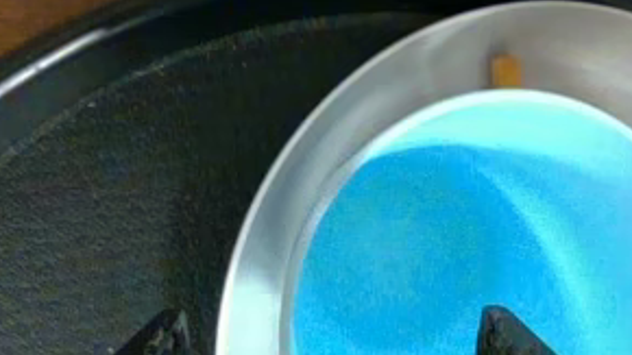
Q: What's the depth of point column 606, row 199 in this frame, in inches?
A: approx. 5.4in
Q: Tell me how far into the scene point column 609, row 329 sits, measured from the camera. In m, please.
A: approx. 0.143m
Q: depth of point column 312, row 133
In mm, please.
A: approx. 179mm
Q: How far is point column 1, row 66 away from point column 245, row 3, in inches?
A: approx. 2.4in
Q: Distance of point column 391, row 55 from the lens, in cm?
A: approx. 18.3cm
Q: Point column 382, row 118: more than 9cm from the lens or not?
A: yes
